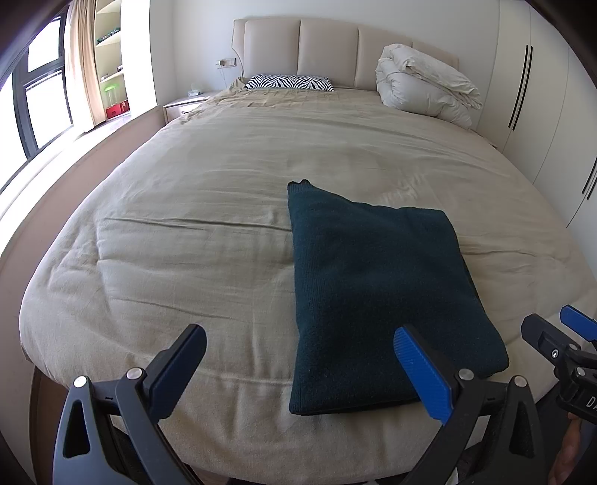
- Which would the camera see as farther away: the spot at pixel (359, 89) or the spot at pixel (368, 316)?
- The spot at pixel (359, 89)
- Tell which is farther away: the spot at pixel (350, 70) or the spot at pixel (184, 352).
- The spot at pixel (350, 70)
- depth from camera for the spot at pixel (416, 127)
- 822 mm
- how far away is the spot at pixel (350, 70) from the spot at pixel (348, 302)
- 1957 mm
- Looking at this photo, would you say the spot at pixel (348, 302) is nearer to the camera than the spot at pixel (185, 373)?
- No
